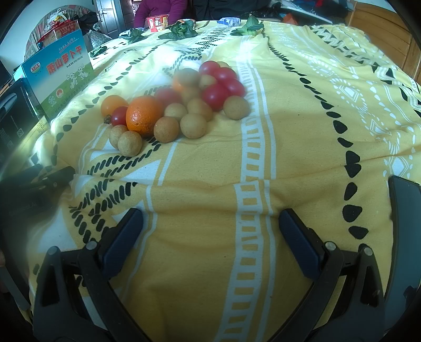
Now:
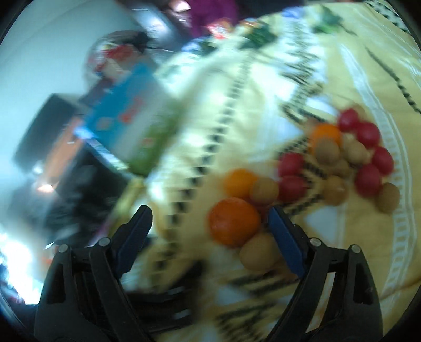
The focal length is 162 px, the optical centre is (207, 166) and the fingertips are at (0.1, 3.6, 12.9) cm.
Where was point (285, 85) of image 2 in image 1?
[173, 56]
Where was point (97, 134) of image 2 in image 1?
[27, 75]
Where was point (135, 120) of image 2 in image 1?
[57, 72]
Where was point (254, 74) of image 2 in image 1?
[157, 51]
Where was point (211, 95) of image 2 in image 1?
[118, 64]
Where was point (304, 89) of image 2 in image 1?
[185, 56]
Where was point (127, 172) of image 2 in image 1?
[39, 115]
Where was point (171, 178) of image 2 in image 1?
[67, 112]
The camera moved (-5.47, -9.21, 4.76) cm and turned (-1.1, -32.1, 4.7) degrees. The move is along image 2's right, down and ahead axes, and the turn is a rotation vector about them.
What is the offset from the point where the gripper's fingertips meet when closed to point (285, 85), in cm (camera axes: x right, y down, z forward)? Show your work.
In image 1: (173, 56)
Lens distortion: too large to triangulate
Depth ≈ 19.2 cm
Right of the camera ≈ 11.1 cm
Down from the camera ≈ -11.7 cm
From the fingertips = (right, down, depth) - fingertips = (11.1, -11.7, 19.2) - (0.1, 3.6, 12.9) = (11.0, -15.3, 6.3) cm
If I closed now, would that point be between the fingertips? no
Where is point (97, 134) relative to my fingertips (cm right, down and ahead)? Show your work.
In image 1: (27, 75)
Lens distortion: too large to triangulate
Depth ≈ 20.5 cm
Right of the camera ≈ -17.2 cm
Down from the camera ≈ -5.1 cm
From the fingertips = (right, down, depth) - fingertips = (-17.2, -5.1, 20.5) - (0.1, 3.6, 12.9) = (-17.3, -8.7, 7.6) cm
If I closed now, would that point be between the fingertips? no
